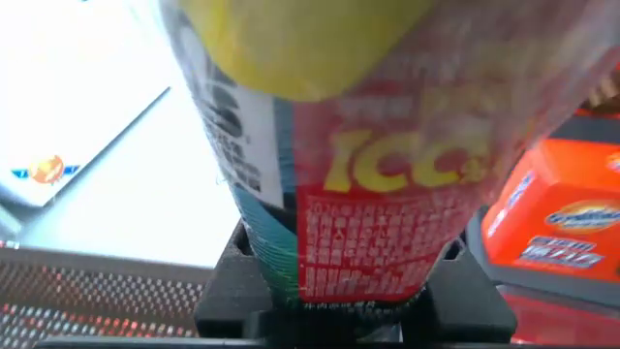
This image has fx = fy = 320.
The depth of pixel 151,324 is 36.5 cm.
